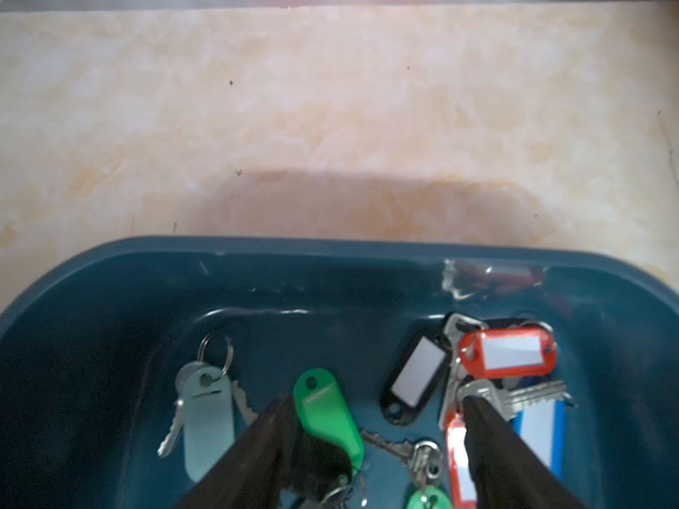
Q1. Between the dark teal storage box at column 76, row 361 and the red-orange tag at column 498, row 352, which sits farther from the robot's fingertips?
A1. dark teal storage box

Q2. Find the red-orange tag in the image. Is the green-tagged key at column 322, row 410 to the right or left of it?
A2. left

